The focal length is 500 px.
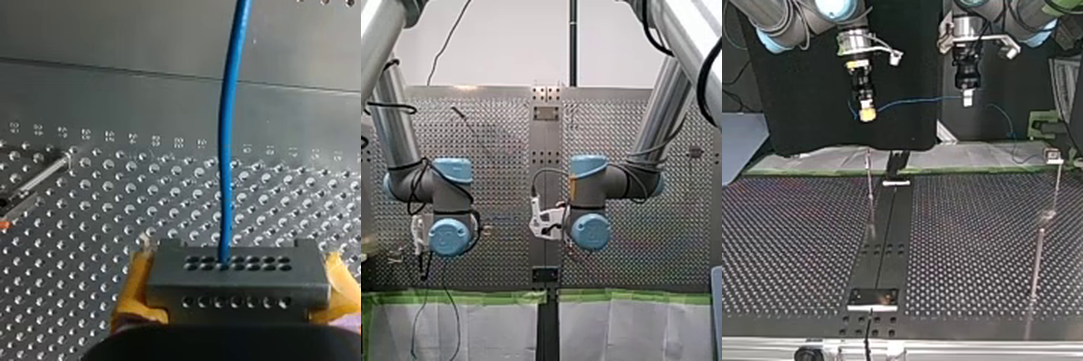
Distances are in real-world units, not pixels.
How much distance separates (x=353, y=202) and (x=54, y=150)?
0.878 ft

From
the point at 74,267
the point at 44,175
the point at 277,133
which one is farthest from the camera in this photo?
the point at 74,267

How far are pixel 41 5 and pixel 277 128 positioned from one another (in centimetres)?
21.5

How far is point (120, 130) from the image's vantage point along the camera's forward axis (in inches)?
17.44

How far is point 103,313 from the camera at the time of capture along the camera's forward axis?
492 mm

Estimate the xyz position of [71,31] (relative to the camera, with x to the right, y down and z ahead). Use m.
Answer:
(-0.087, -0.120, 0.424)

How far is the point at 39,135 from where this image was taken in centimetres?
45.0

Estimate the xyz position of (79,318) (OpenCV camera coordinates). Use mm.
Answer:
(-97, 133, 496)

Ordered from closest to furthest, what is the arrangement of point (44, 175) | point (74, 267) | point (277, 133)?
point (44, 175)
point (277, 133)
point (74, 267)

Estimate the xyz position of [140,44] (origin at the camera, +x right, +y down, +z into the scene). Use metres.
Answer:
(-0.032, -0.111, 0.422)

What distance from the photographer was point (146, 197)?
17.99 inches

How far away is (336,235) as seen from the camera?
45.5 centimetres

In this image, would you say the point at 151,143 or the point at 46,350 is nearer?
the point at 151,143

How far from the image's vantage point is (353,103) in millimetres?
419

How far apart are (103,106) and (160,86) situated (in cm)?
5.2

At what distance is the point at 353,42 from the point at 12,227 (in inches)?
13.30

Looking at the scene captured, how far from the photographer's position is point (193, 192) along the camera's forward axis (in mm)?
452

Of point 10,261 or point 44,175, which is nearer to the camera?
point 44,175

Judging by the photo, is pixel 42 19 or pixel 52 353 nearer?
pixel 42 19

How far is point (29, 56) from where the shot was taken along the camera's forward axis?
433mm

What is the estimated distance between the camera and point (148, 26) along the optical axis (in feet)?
1.369

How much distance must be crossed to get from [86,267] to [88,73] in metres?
0.178

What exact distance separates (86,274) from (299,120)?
242 millimetres
